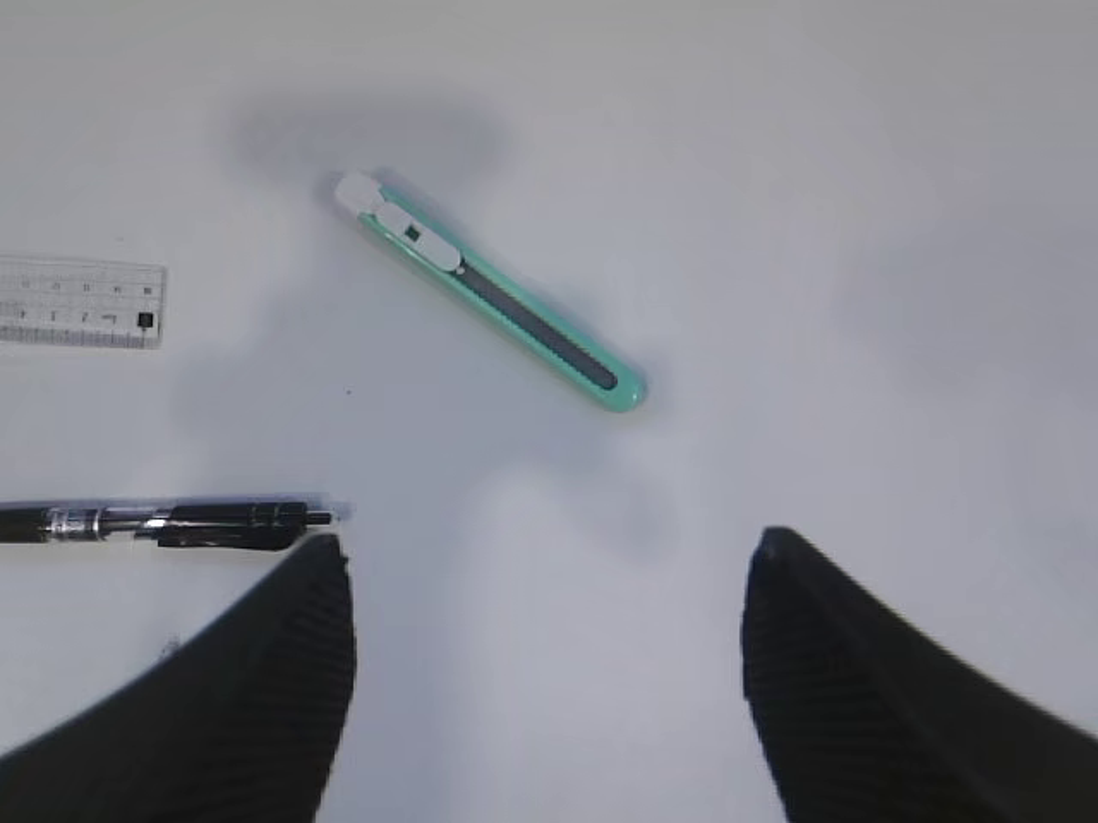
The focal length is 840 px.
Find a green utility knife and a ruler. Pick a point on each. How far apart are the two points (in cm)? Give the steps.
Green utility knife: at (386, 213), depth ~ 29.1 cm
Ruler: at (93, 304), depth ~ 29.8 cm
Gap in the image plane ~ 10.8 cm
Depth gap = 29.8 - 29.1 = 0.7 cm
Total distance = sqrt(gap in the image plane**2 + depth gap**2) = sqrt(10.8**2 + 0.7**2) = 10.8 cm
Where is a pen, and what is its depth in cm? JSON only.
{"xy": [249, 523], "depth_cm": 28.0}
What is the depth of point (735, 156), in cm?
30.9
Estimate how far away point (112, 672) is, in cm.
28.3
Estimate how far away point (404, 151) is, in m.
0.307
